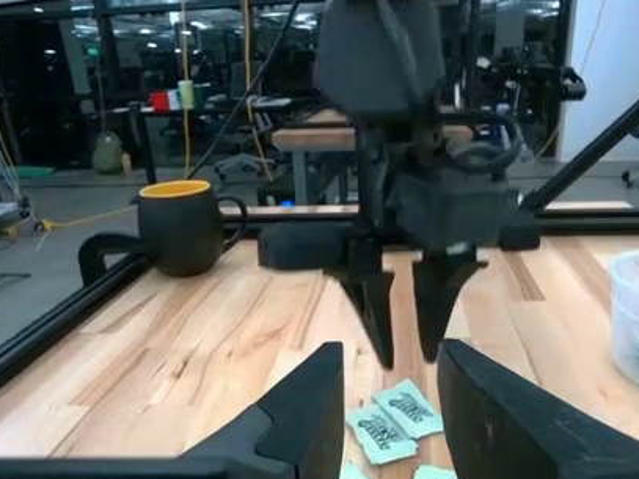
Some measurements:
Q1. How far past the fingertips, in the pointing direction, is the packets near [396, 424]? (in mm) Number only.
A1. 208

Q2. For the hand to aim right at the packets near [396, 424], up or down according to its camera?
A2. down

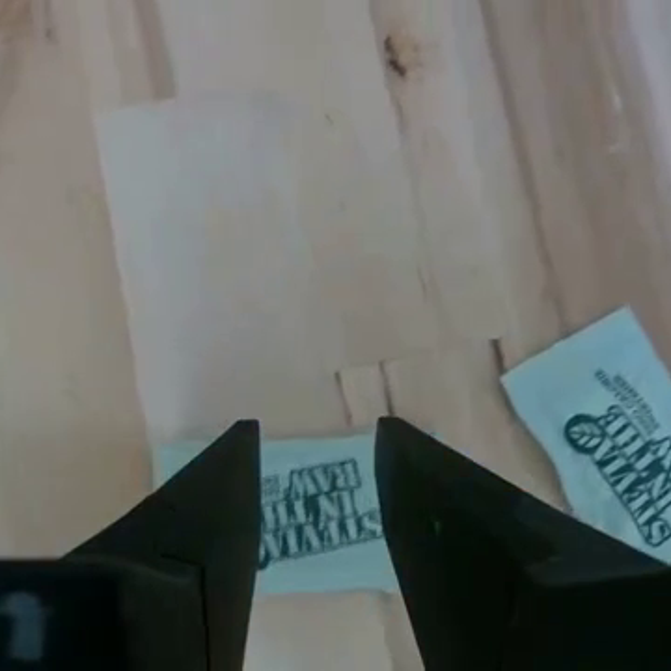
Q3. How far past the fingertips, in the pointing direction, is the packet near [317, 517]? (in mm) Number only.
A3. 15

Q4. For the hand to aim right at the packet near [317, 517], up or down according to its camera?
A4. down

